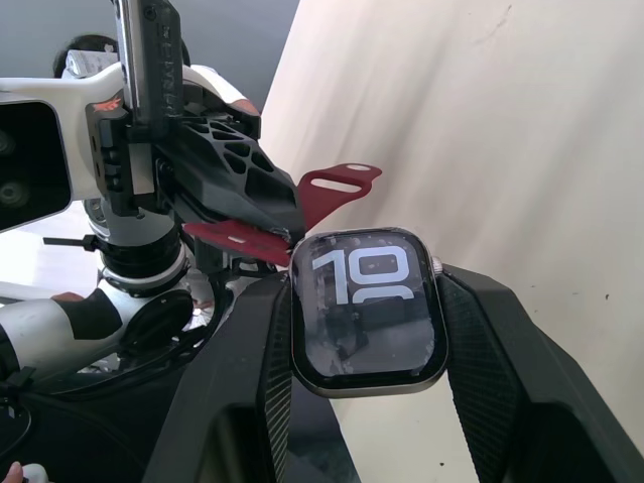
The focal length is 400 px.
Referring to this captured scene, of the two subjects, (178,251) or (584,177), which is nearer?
(584,177)

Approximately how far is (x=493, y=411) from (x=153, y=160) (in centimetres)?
12.6

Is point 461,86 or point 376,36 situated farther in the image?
point 376,36

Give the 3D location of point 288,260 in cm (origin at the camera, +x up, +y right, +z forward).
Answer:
(-0.5, -0.9, 10.9)

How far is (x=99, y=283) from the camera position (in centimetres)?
32.7

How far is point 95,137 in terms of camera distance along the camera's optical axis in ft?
0.44

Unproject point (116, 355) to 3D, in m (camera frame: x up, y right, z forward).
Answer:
(-0.089, -0.161, 0.313)

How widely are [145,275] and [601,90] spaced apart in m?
0.29

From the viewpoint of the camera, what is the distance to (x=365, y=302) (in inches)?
3.55

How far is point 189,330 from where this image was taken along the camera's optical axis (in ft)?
1.10

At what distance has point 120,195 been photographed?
0.473 feet

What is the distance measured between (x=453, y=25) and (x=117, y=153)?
20.6 cm

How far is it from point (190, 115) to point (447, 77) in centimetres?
15.2

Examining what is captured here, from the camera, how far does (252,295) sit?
8.3cm

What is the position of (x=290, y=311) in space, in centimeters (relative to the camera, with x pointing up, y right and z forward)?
(-1.6, -0.7, 9.1)

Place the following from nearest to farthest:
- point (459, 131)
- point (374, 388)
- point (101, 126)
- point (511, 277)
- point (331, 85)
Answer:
point (374, 388) < point (101, 126) < point (511, 277) < point (459, 131) < point (331, 85)

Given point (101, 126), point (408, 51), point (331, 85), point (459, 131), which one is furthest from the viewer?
point (331, 85)

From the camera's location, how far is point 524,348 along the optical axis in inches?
2.49

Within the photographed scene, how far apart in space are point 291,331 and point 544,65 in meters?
0.16

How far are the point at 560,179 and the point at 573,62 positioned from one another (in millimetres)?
49

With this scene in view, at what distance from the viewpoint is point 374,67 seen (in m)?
0.32

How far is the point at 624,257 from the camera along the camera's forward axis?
0.411ft

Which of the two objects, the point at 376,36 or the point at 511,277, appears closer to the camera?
the point at 511,277
